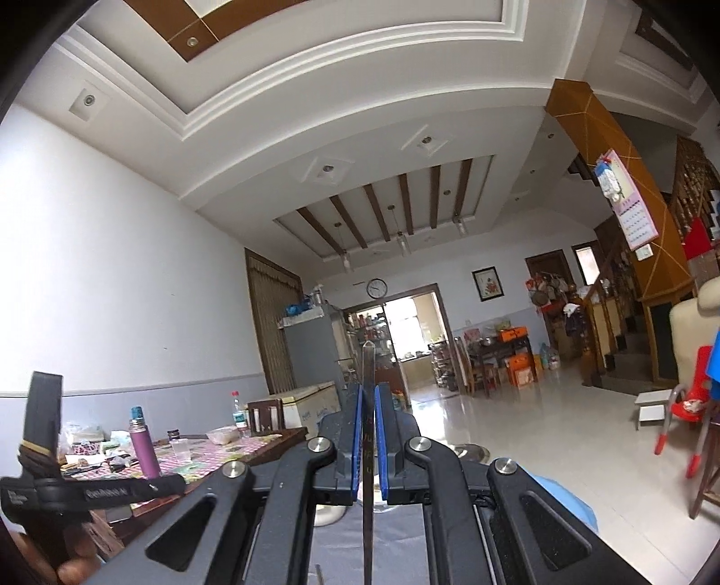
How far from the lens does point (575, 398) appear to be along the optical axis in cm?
222.2

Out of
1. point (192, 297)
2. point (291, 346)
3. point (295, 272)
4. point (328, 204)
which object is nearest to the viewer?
point (192, 297)

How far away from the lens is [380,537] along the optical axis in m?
0.507

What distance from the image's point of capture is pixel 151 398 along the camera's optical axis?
1294mm

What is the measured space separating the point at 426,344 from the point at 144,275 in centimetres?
456.7

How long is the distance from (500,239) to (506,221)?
42.2 centimetres

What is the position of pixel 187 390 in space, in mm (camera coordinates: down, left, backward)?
(524, 1262, -1637)

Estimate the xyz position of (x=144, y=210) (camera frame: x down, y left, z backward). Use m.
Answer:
(-0.815, 1.672, -1.488)

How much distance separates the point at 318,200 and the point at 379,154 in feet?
2.755

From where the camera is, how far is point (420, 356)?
5.119m

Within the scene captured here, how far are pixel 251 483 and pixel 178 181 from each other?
2548 millimetres

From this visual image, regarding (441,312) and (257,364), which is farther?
(441,312)

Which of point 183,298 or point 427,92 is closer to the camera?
point 427,92

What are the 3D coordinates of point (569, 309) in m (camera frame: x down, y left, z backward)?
(-0.085, -2.249, -2.438)

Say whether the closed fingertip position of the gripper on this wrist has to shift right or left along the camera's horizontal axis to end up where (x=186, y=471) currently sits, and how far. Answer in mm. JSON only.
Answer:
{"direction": "left", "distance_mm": 560}

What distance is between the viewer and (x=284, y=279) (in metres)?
3.887

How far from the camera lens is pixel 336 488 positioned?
66 millimetres

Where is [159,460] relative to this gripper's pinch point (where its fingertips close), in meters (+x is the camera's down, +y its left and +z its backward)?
(0.525, 0.806, -0.627)

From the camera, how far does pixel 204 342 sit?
196.7 centimetres

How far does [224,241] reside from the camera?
258.8 cm

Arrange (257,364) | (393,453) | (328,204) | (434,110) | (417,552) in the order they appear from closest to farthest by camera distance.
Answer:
(393,453)
(417,552)
(434,110)
(257,364)
(328,204)

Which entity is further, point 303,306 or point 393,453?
point 303,306

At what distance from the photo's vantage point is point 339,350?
3376 millimetres

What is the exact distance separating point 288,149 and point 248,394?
2.152 metres

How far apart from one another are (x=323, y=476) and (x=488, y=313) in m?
5.050

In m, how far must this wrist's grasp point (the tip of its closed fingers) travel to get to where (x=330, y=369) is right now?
3.147

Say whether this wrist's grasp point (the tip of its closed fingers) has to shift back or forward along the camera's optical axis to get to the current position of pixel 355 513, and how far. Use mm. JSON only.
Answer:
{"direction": "forward", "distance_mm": 527}
